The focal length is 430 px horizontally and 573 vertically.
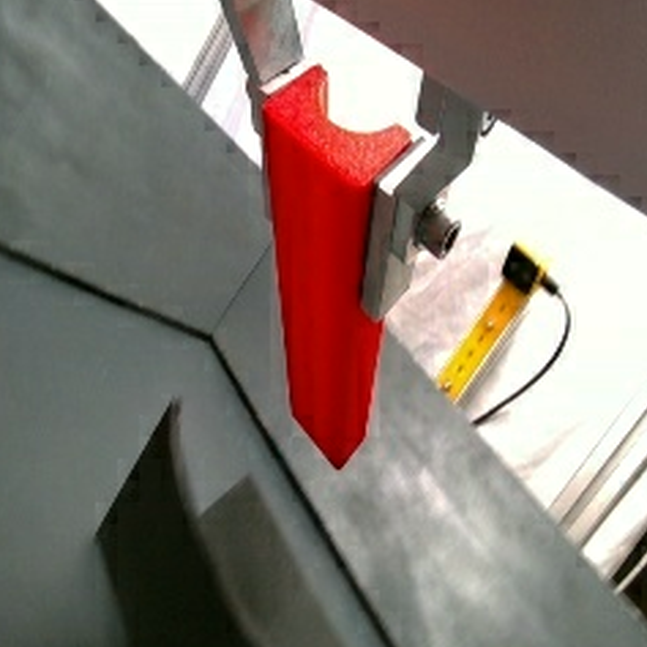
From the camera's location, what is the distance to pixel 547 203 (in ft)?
1.92

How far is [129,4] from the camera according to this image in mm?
873

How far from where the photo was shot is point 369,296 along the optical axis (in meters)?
0.13

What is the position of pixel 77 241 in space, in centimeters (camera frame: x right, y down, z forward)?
(-22.2, -5.6, 37.6)

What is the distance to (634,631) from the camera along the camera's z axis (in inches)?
15.25

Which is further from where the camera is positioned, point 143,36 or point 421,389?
point 143,36

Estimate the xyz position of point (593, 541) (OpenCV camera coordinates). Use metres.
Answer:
(0.291, 0.177, 0.466)

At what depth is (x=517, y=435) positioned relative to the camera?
0.56 metres

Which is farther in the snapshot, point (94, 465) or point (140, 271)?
point (140, 271)

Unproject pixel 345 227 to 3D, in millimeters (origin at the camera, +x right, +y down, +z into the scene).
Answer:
(6, -20, 122)

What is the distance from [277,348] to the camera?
517 millimetres

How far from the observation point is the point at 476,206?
2.037 ft

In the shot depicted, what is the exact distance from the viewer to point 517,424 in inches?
22.16

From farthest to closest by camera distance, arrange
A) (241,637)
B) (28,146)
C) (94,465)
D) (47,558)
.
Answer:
(28,146)
(94,465)
(47,558)
(241,637)

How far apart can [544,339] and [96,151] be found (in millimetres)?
552

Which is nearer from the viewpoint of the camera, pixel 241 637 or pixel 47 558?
pixel 241 637

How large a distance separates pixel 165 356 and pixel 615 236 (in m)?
0.55

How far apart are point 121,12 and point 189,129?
21.79 inches

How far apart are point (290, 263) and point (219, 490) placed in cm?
23.1

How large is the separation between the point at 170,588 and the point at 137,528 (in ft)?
0.11

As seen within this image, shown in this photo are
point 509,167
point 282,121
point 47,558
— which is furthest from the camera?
point 509,167

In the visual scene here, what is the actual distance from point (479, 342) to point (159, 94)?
44.7 centimetres

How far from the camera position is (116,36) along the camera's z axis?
417 millimetres
